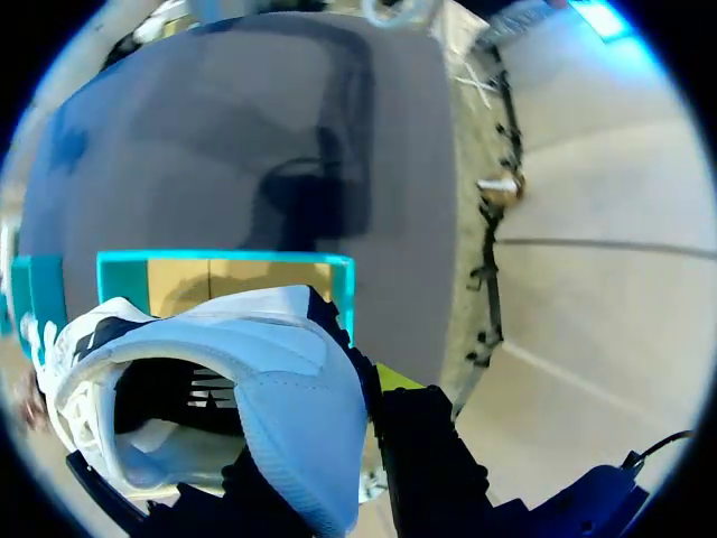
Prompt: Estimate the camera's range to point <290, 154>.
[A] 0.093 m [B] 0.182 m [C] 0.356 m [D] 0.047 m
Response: [C]

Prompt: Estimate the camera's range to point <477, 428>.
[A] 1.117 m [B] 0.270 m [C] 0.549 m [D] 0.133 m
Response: [A]

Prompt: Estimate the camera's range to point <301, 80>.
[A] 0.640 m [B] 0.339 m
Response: [B]

